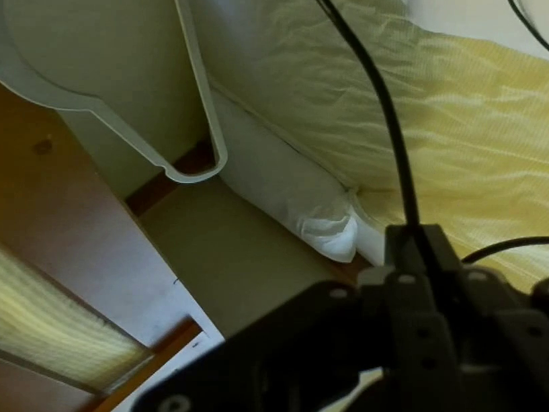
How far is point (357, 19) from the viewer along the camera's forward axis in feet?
3.214

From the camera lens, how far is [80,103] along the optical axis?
37.0 centimetres

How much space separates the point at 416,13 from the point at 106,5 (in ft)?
3.382

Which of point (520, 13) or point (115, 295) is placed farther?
point (115, 295)

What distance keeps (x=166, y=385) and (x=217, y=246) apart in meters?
1.865

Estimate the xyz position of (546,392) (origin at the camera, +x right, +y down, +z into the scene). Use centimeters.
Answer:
(4.5, 3.1, 7.7)

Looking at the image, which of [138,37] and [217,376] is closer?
[217,376]

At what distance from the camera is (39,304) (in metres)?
0.522

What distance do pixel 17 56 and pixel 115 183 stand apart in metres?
1.617

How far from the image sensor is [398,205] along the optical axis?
132.2cm

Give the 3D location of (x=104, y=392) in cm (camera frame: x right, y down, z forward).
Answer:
(-25.2, 28.0, 78.0)

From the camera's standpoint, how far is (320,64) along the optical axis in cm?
120.1

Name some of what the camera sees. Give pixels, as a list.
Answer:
- black USB cable (390, 113)

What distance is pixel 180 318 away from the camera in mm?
760

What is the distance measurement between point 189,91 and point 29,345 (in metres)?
1.365

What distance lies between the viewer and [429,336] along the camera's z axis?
9.4 cm

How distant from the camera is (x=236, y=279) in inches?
74.45

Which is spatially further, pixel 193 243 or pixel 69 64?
pixel 193 243
